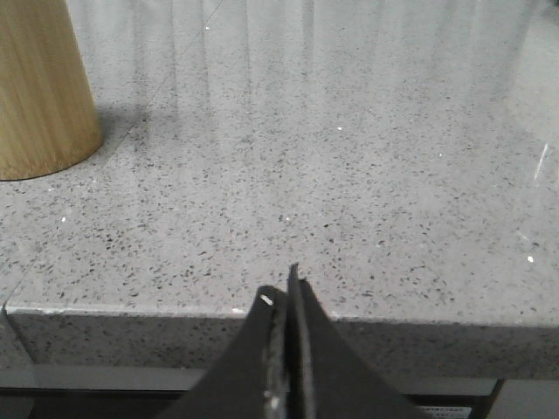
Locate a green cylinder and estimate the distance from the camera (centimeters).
No green cylinder in this image
Find the bamboo cylinder. Give the pixel, then the depth in centimeters.
<40, 88>, 23.5 cm
